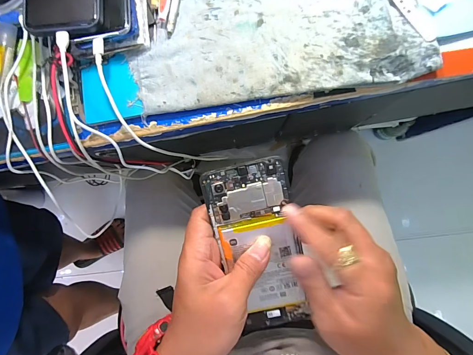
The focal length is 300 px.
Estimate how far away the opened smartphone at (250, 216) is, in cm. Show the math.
Opposite edges: (240, 164), (276, 326)
Actual size parallel to the image plane: about 15.3 cm
Size in pixels = sqrt((276 - 240)^2 + (326 - 164)^2) = 166 px
Distance from the camera = focal length * actual size / size in pixels = 300 * 15.3 / 166 = 27.7 cm
